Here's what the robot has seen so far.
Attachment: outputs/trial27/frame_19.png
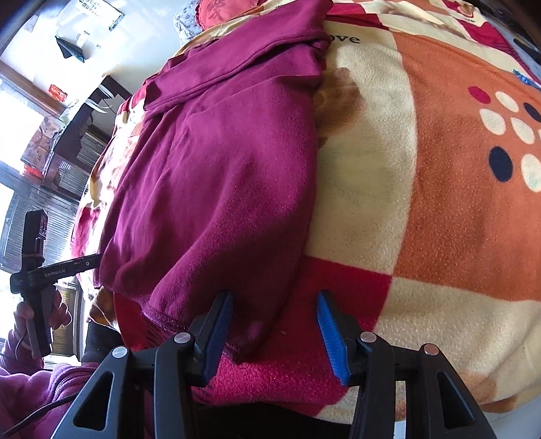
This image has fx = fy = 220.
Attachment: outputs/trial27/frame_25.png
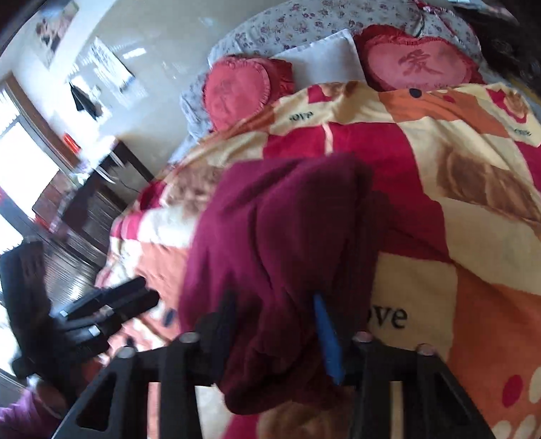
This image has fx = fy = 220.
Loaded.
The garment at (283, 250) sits 0.122 m from the camera.
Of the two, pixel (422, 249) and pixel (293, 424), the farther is pixel (422, 249).
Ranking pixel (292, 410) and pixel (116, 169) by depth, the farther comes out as pixel (116, 169).
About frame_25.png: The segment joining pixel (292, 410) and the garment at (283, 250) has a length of 0.140 m.
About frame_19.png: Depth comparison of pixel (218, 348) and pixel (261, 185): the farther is pixel (261, 185).
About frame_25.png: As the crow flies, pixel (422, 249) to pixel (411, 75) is 0.597 m.
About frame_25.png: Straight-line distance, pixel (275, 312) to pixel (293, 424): 0.121 m.
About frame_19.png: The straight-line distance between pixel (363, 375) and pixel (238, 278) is 0.086 m.
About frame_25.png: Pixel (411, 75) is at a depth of 0.439 m.
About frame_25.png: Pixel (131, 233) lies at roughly 0.465 m from the camera.
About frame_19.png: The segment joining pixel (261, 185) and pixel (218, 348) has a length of 0.106 m.
